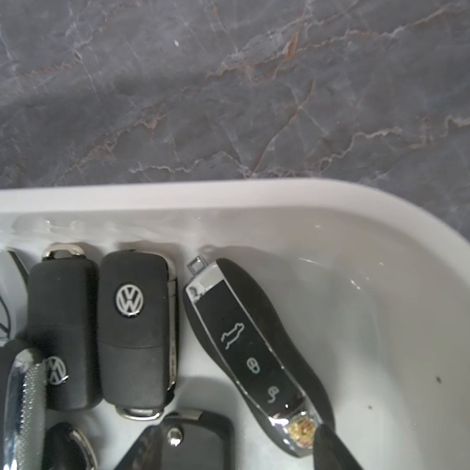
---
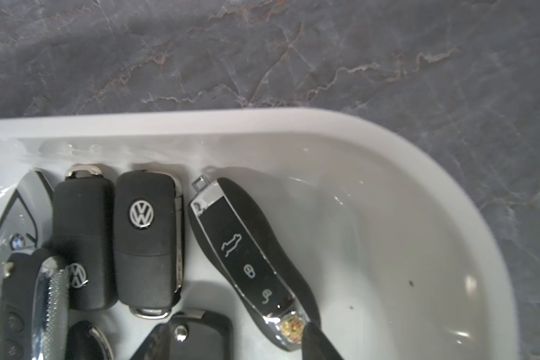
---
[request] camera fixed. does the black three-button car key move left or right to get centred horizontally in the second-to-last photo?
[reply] Right
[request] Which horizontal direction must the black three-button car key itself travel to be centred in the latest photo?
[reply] Right
